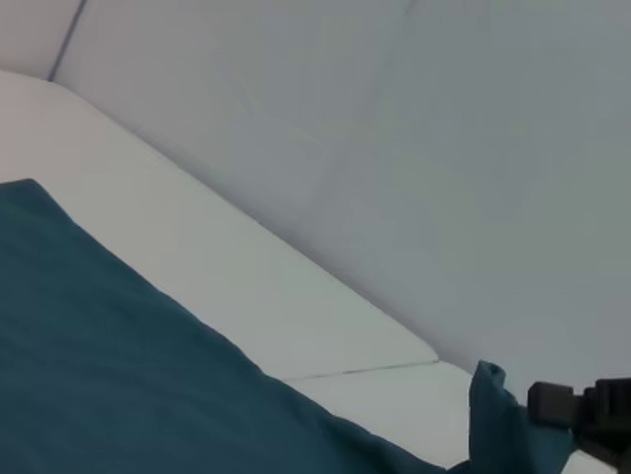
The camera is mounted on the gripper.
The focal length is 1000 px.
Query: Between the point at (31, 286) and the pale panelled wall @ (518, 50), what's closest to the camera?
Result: the point at (31, 286)
